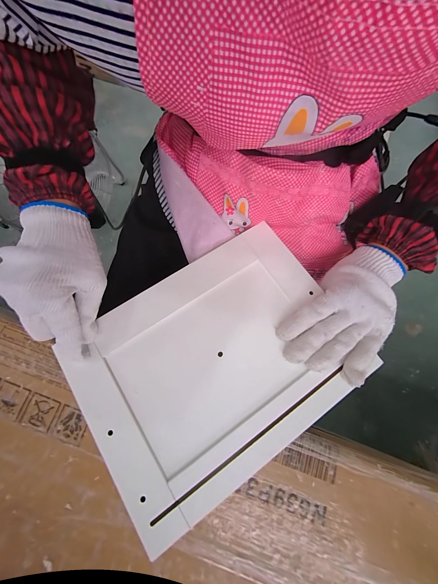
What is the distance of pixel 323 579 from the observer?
20.5 centimetres

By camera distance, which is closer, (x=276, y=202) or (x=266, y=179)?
(x=266, y=179)

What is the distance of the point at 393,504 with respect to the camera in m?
0.22

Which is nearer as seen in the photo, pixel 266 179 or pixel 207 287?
pixel 266 179

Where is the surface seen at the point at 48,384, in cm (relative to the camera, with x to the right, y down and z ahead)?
(-18.3, 9.9, 24.6)

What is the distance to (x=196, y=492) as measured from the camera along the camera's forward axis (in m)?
0.21

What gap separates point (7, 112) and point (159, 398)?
305 millimetres

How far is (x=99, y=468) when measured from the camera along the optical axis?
0.742 ft

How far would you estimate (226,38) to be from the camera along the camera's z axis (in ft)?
0.44

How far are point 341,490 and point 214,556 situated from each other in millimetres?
133

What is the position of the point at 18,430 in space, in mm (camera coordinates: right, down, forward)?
(-205, 142, 234)

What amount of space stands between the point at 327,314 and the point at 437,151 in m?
0.21

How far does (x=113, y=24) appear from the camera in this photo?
13.5 cm

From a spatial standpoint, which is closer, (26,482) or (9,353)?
(26,482)

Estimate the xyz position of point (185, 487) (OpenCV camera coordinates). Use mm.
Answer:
(-31, 180, 210)

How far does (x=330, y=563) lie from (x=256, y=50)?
40.6 cm

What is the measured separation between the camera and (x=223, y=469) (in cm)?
21.6

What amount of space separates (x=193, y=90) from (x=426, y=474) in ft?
1.35

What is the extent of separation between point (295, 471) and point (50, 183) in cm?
36.5

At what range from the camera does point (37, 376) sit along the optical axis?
248 millimetres

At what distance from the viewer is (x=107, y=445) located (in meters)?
0.22
